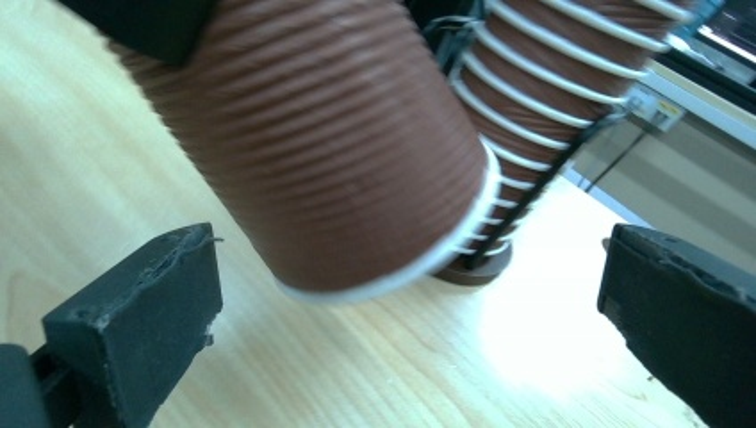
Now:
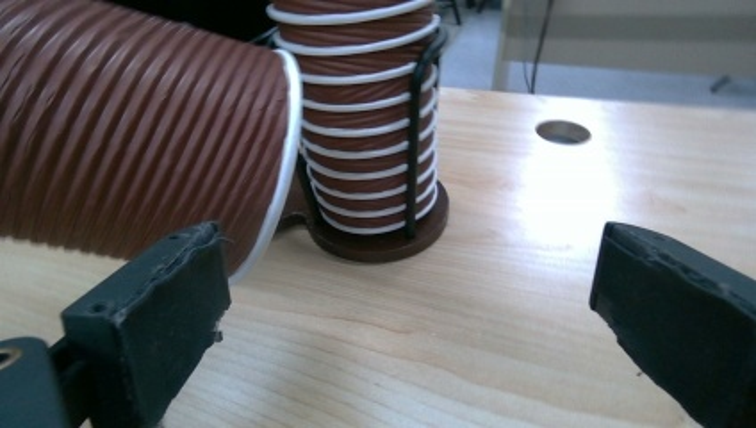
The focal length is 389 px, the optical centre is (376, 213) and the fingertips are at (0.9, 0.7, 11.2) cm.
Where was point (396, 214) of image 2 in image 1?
[474, 241]
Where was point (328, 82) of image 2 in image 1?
[507, 93]
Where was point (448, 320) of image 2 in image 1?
[467, 357]
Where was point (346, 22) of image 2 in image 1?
[566, 52]
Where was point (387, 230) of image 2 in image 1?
[461, 252]
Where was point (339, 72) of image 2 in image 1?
[523, 89]
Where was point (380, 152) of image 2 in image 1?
[504, 179]
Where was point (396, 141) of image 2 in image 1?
[523, 179]
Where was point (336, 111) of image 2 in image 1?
[491, 120]
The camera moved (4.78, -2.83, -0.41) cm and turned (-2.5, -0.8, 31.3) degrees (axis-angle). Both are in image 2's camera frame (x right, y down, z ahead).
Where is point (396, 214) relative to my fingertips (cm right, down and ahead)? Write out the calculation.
In image 1: (474, 241)
Lens distortion: small
With the camera's turn undone = (474, 241) rotated by (2.5, 0.8, -31.3) degrees = (475, 168)
Shift in x = 475 - 396 = 79 px
Pixels from centre = 475 - 376 = 99 px
Depth = (focal length * move right - pixels from centre * move ahead) / shift = (389 * 4.78 - 99 * (-0.41)) / 79 = (1859.42 - (-40.59)) / 79 = 1900.01 / 79 = 24.1 cm
Right of the camera = (x - centre x) * depth / focal length = (396 - 376) * 24.1 / 389 = 1.2 cm
Down from the camera = (y - centre y) * depth / focal length = (214 - 213) * 24.1 / 389 = 0.1 cm
From the fingertips = (right, down, depth) - fingertips = (1.2, 0.1, 24.1) - (0.9, 0.7, 11.2) = (0.3, -0.6, 12.9) cm
Between the fingers? no
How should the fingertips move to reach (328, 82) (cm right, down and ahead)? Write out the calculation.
In image 1: (507, 93)
Lens distortion: small
With the camera's turn undone = (507, 93) rotated by (2.5, 0.8, -31.3) degrees = (427, 21)
Shift in x = 427 - 328 = 99 px
Pixels from centre = 427 - 376 = 51 px
Depth = (focal length * move right - pixels from centre * move ahead) / shift = (389 * 4.78 - 51 * (-0.41)) / 99 = (1859.42 - (-20.91)) / 99 = 1880.33 / 99 = 19.0 cm
Right of the camera = (x - centre x) * depth / focal length = (328 - 376) * 19.0 / 389 = -2.3 cm
Down from the camera = (y - centre y) * depth / focal length = (82 - 213) * 19.0 / 389 = -6.4 cm
From the fingertips = (right, down, depth) - fingertips = (-2.3, -6.4, 19.0) - (0.9, 0.7, 11.2) = (-3.2, -7.1, 7.8) cm
Between the fingers? no
